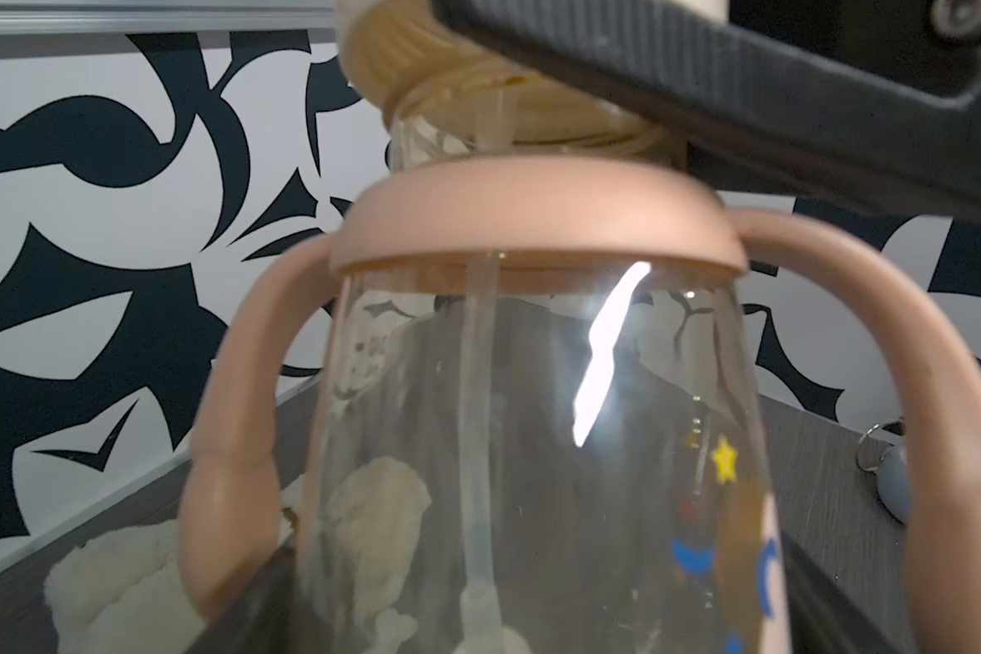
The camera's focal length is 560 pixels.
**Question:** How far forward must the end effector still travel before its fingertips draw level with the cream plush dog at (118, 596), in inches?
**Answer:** In the pointing direction, the distance still to close between the jaws and the cream plush dog at (118, 596) is 5.5 in.

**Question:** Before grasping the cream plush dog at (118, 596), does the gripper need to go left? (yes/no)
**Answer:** Yes.

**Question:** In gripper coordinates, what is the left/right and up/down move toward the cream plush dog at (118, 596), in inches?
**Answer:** The alignment correction needed for the cream plush dog at (118, 596) in the gripper's own frame is 9.3 in to the left and 8.9 in down.

